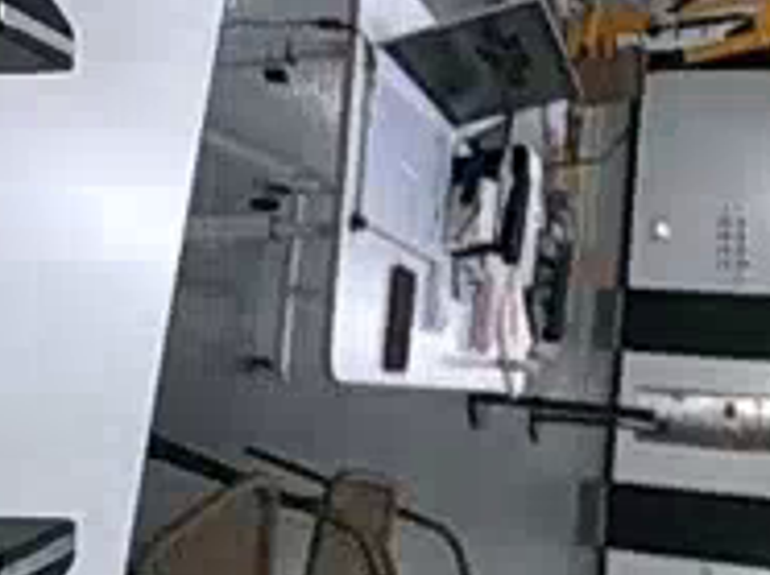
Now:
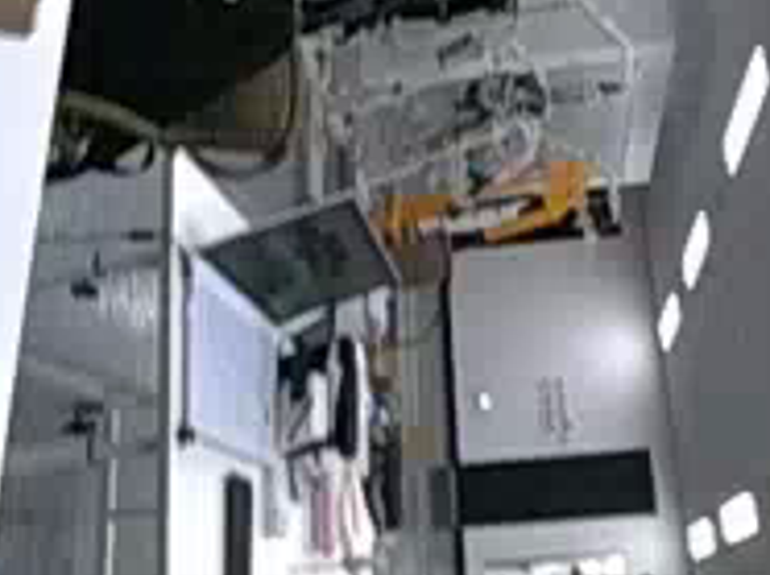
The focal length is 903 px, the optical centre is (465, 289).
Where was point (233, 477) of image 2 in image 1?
[399, 269]
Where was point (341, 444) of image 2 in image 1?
[506, 251]
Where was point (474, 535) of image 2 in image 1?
[632, 358]
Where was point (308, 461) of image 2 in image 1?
[473, 263]
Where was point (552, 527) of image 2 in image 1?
[713, 362]
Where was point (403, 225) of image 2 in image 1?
[600, 39]
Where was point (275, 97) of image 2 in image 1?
out of view
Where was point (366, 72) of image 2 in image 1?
out of view
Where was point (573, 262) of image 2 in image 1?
out of view
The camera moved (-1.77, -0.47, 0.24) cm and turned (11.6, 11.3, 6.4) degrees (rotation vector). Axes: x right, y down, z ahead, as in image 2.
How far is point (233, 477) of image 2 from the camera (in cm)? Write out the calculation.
Match in image 1: (399, 269)
Lens distortion: small
Without the rotation = (399, 269) rotated by (-11.6, -11.3, -6.4) degrees = (221, 475)
Shift in x = 221 - 233 = -12 px
Pixels from centre = 221 - 465 = -244 px
Depth = (focal length · move right - pixels from centre · move ahead) / shift = (903 · (-1.77) - (-244) · 0.24) / (-12) = (-1598.31 - (-58.56)) / (-12) = -1539.75 / (-12) = 128.3 cm
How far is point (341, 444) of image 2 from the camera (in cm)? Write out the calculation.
Match in image 1: (506, 251)
Lens distortion: small
Without the rotation = (506, 251) rotated by (-11.6, -11.3, -6.4) degrees = (332, 442)
Shift in x = 332 - 341 = -9 px, too small to triangulate
Estimated depth ≈ 155.6 cm
